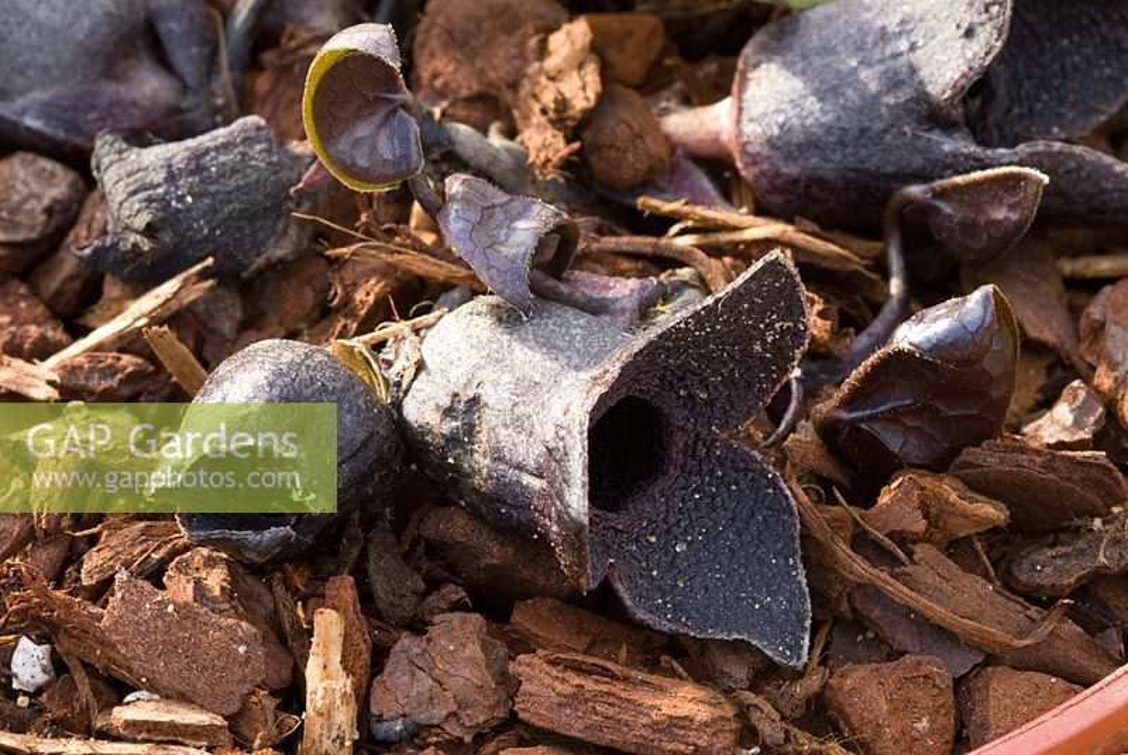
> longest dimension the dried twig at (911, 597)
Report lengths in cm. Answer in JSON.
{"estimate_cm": 2.7}
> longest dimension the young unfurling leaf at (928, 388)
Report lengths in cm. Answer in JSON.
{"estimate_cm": 2.0}
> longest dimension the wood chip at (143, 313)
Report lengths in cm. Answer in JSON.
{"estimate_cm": 2.0}
